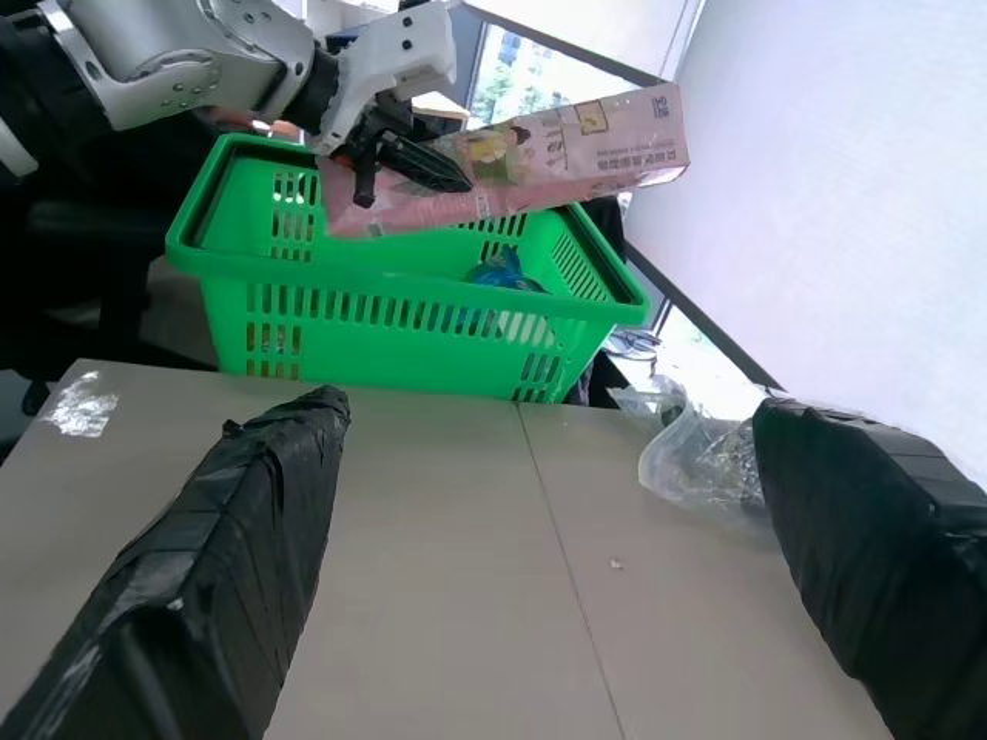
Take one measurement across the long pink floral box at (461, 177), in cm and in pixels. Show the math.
Physical span ≈ 25.3 cm
Opposite edges: (326, 207), (686, 128)
Span in pixels = √((686 − 326)² + (207 − 128)²) = 369 px
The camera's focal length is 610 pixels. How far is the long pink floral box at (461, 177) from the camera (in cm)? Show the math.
Depth = focal length × physical span ÷ span in pixels = 610 × 25.3 ÷ 369 = 41.8 cm
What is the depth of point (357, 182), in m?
0.39
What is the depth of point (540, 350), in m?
0.58
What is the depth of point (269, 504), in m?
0.07
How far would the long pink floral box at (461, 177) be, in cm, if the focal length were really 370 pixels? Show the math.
Depth = focal length × physical span ÷ span in pixels = 370 × 25.3 ÷ 369 = 25.4 cm
